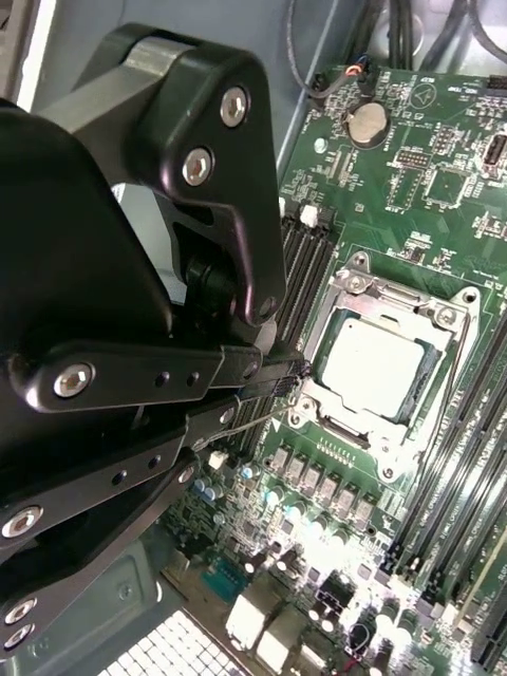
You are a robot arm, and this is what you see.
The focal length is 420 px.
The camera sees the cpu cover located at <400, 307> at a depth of 20.1 centimetres.
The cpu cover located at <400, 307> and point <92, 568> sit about 16.6 centimetres from each other.
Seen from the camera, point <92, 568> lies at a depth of 9.2 centimetres.
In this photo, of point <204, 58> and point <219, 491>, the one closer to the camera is point <204, 58>.
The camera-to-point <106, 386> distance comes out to 6.9 centimetres.
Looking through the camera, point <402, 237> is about 20.8 centimetres away.
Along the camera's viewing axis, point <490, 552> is 18.4 centimetres out.
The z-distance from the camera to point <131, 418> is 9.2 centimetres.
